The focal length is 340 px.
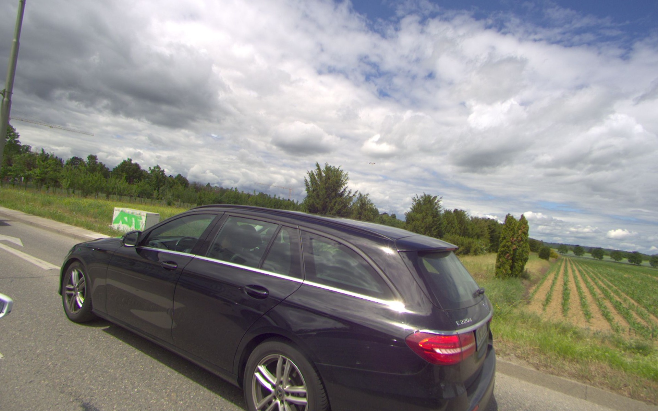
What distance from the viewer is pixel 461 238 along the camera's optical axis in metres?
35.4

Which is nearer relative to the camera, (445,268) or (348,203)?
(445,268)

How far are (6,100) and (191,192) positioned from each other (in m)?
58.8

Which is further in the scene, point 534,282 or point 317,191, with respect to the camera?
point 534,282

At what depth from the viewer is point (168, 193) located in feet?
193

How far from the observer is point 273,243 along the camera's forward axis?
3.65 meters

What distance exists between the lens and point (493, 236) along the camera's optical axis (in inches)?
2234

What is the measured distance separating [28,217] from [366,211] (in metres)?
16.4

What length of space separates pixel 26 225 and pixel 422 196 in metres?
28.7

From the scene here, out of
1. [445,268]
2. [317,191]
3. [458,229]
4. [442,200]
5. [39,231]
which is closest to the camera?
[445,268]

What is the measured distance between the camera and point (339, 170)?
1996 cm

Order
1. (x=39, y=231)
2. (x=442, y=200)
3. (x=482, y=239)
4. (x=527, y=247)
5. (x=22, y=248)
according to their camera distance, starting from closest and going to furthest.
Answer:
(x=22, y=248)
(x=39, y=231)
(x=527, y=247)
(x=442, y=200)
(x=482, y=239)

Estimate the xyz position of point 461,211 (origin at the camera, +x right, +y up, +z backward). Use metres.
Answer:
(15.89, 0.40, -41.20)

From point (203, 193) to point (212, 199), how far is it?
2.91 metres

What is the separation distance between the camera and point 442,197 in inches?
1276

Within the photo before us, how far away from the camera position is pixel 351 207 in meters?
19.8

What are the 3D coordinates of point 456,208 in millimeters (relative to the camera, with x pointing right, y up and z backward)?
(15514, 743, -41674)

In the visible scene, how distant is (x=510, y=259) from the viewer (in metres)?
19.7

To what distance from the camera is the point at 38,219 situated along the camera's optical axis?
11.6 m

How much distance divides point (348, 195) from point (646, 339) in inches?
515

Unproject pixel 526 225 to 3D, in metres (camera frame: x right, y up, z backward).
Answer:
(11.54, -0.60, -19.94)

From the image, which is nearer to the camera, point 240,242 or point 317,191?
point 240,242

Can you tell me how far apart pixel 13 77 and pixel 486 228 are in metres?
51.4
